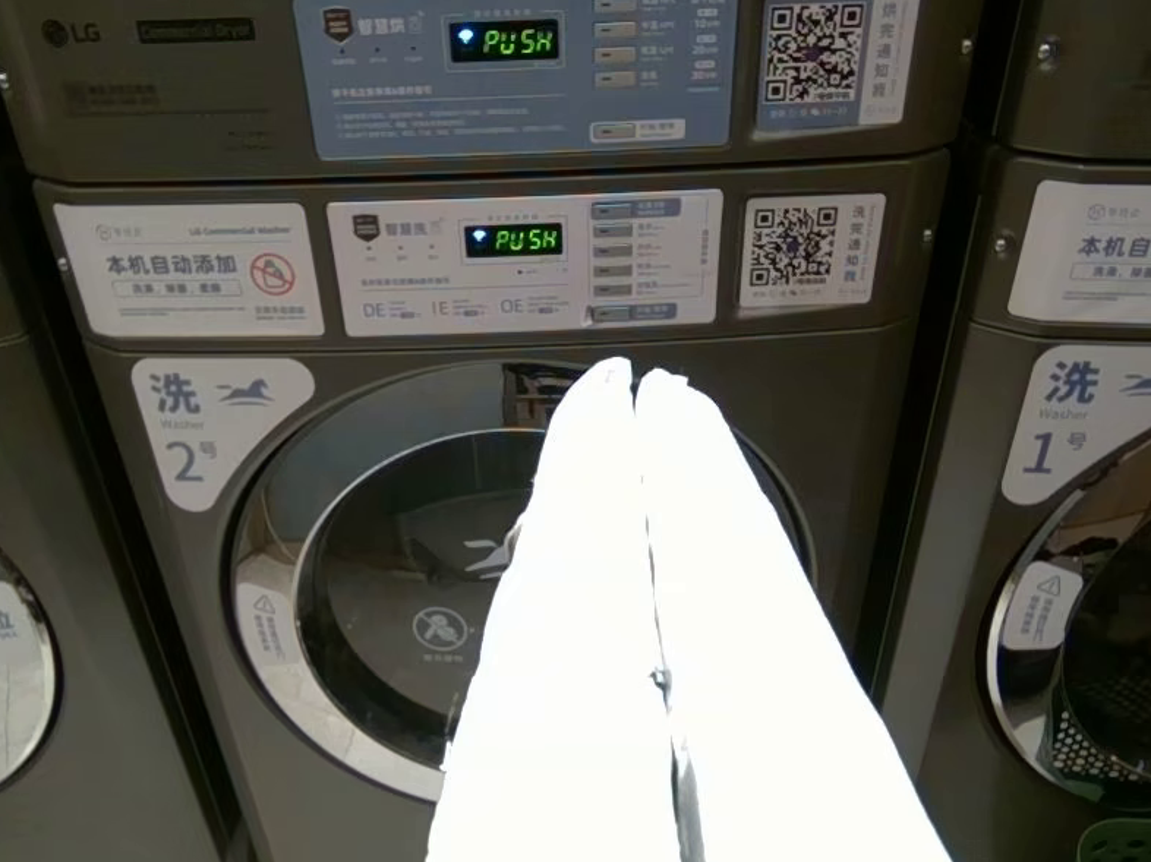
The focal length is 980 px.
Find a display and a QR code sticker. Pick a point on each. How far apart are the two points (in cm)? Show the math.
Display: pixel (482, 41), depth ≈ 62.3 cm
QR code sticker: pixel (814, 31), depth ≈ 62.9 cm
Offset across the image ≈ 21.5 cm
Depth offset = 62.9 - 62.3 = 0.6 cm
Total distance = sqrt(offset across the image^2 + depth offset^2) = sqrt(21.5^2 + 0.6^2) = 21.5 cm
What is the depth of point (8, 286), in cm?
76.5
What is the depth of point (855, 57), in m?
0.641
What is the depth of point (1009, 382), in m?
0.765
